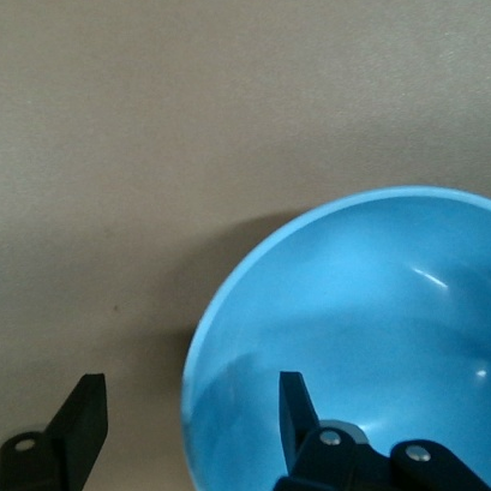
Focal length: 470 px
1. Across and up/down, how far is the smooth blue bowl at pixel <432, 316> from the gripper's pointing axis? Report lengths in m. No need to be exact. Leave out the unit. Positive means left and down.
-0.09, -0.02
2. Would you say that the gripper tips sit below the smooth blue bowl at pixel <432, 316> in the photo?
yes
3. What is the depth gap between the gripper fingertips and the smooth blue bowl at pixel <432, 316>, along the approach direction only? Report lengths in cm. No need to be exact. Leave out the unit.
2
